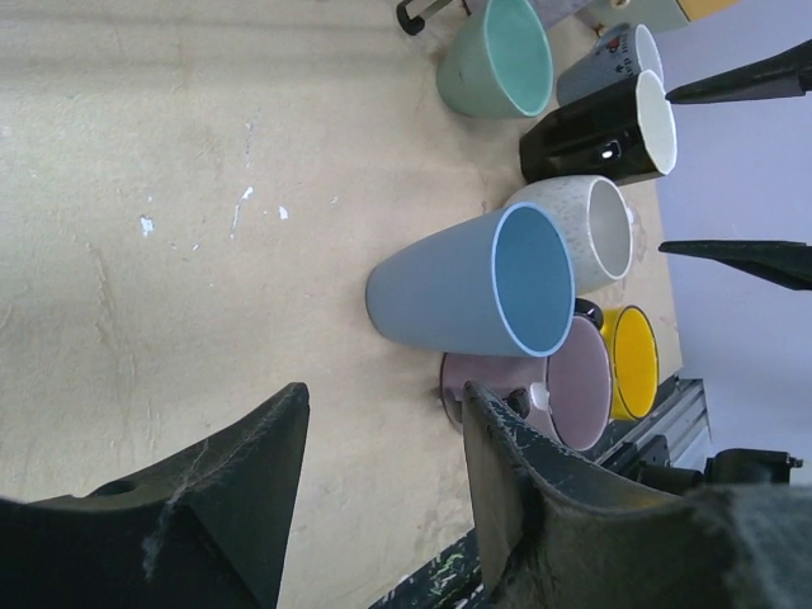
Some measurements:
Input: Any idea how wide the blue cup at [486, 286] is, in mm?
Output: about 69 mm
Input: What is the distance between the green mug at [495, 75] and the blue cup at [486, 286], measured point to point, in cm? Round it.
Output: about 18 cm
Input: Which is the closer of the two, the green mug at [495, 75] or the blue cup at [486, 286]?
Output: the blue cup
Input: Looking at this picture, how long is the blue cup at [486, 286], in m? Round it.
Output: about 0.12 m
